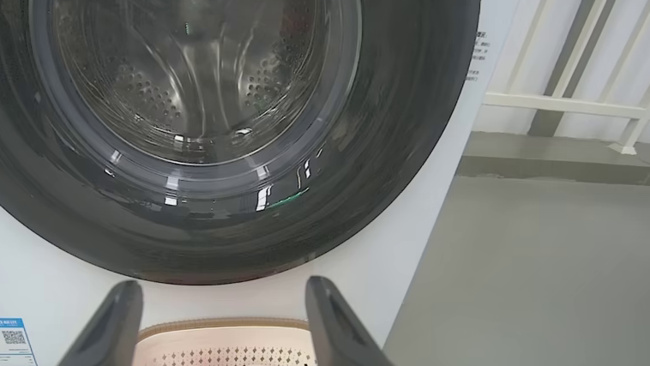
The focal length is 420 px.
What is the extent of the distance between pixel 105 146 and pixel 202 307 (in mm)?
256

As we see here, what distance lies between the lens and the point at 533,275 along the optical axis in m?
1.10

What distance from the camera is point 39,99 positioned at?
1.145 ft

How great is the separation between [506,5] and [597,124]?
5.040ft

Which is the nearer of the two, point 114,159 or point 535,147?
point 114,159

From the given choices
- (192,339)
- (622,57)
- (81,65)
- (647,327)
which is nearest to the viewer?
(81,65)

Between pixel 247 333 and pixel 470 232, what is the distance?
0.83 meters

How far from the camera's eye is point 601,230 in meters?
1.43

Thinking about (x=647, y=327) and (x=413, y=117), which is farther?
(x=647, y=327)

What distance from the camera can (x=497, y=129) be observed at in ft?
5.43

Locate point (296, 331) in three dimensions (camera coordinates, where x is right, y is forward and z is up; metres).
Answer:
(-0.036, 0.548, -0.201)

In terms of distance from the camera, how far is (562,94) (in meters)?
1.59

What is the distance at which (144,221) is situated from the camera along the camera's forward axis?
432 millimetres

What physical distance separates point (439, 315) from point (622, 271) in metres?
0.66

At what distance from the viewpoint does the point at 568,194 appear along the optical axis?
162.6cm

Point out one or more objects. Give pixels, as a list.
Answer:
- bare steel drum [203, 73]

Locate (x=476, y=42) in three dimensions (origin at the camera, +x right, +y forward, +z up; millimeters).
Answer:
(136, 436, 127)

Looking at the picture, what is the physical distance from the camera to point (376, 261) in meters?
0.54
